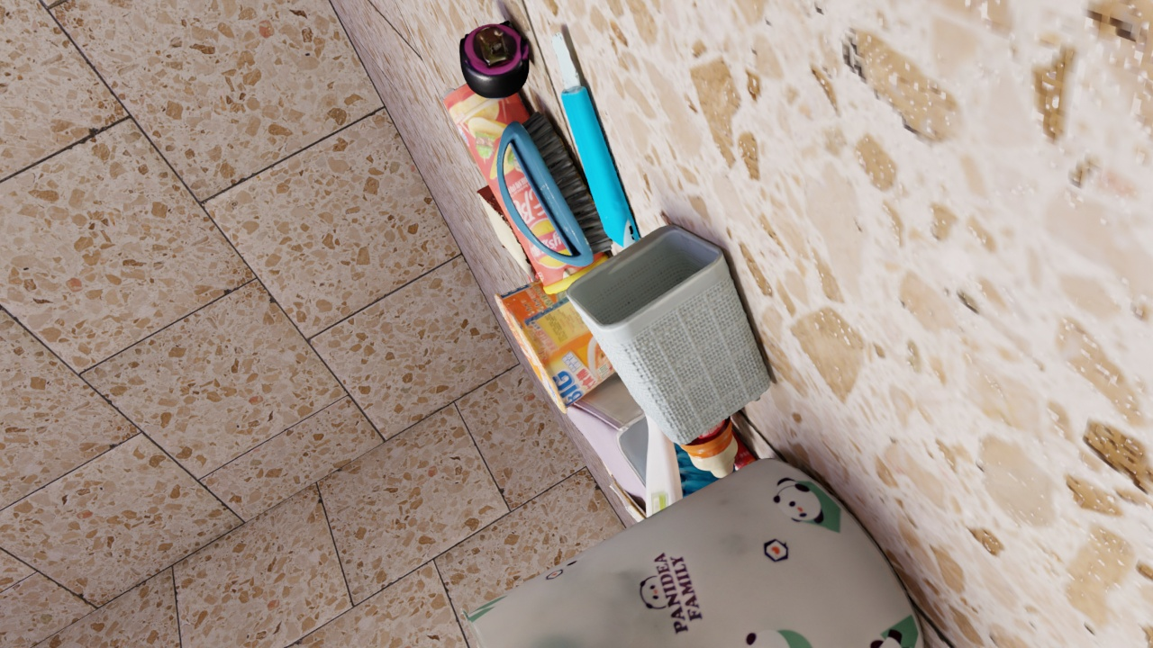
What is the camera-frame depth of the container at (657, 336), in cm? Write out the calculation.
Opposite edges: (622, 250), (730, 416)
True size across the line of sight ≈ 13.4 cm
Size in pixels = √((730 - 622)² + (416 - 250)²) = 198 px
Focal length ≈ 830 px
Distance from the camera = focal length · true size / size in pixels = 830 · 13.4 / 198 = 56.2 cm
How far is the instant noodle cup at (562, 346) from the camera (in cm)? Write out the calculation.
Opposite edges: (520, 288), (588, 392)
True size across the line of sight ≈ 13.6 cm
Size in pixels = √((588 - 520)² + (392 - 288)²) = 124 px
Distance from the camera = focal length · true size / size in pixels = 830 · 13.6 / 124 = 91.0 cm
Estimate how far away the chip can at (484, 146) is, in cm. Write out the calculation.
Opposite edges: (461, 85), (568, 285)
True size across the line of sight ≈ 22.0 cm
Size in pixels = √((568 - 461)² + (285 - 85)²) = 227 px
Distance from the camera = focal length · true size / size in pixels = 830 · 22.0 / 227 = 80.4 cm
